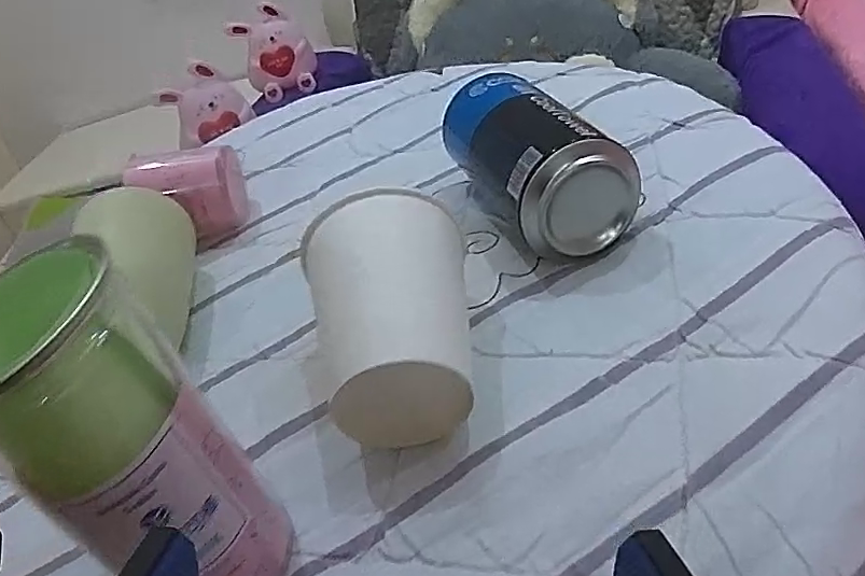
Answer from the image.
Would the pink roll lead if the white paper cup and the pink roll got reeled in toward the camera together?
A: yes
B: no
B

Would sliding the pink roll rightward in the image start closing the horizontal gap to the white paper cup?
A: yes
B: no
A

Sliding the pink roll straight sideways out of the frame, which way is the longer trip, right or left?
A: left
B: right
B

